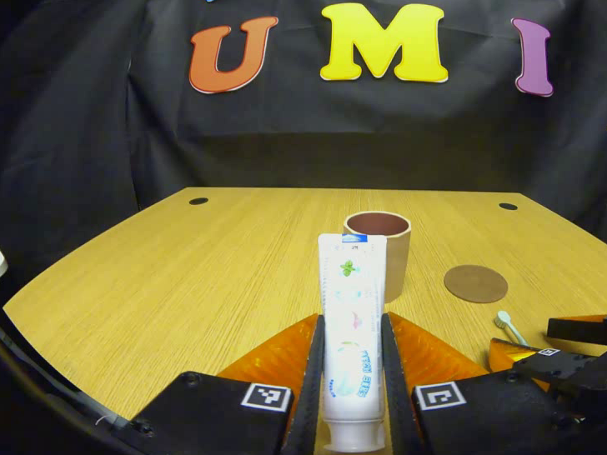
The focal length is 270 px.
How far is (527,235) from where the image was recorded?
1.177 feet

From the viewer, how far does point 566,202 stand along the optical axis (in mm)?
498

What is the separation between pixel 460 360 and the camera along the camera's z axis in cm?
8.3

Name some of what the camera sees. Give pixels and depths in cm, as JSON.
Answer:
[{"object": "round brown coaster", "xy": [475, 284], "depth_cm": 26.9}, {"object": "toothpaste", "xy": [353, 338], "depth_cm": 11.9}, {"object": "cup", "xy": [397, 266], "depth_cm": 26.2}, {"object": "wooden tabletop", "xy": [174, 279], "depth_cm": 32.9}, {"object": "toothbrush", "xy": [505, 322], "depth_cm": 19.3}]

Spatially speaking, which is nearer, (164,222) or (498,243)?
(498,243)

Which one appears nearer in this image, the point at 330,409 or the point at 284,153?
the point at 330,409

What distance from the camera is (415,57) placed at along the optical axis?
0.479 m

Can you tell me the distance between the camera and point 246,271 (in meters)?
0.349

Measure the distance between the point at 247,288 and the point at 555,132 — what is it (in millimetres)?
838

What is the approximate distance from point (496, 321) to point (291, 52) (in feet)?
2.463

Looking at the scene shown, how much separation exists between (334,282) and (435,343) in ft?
0.197

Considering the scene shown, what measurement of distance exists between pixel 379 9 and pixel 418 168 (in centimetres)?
50.9

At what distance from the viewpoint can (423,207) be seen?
527 millimetres

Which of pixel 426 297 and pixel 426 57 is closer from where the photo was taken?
pixel 426 297

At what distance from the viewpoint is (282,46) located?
54.5 centimetres

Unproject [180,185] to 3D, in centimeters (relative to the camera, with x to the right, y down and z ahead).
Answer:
(-39.3, -13.9, 77.0)

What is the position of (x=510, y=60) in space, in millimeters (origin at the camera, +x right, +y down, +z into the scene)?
(507, -490, 393)

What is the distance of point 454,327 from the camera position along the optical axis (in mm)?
217
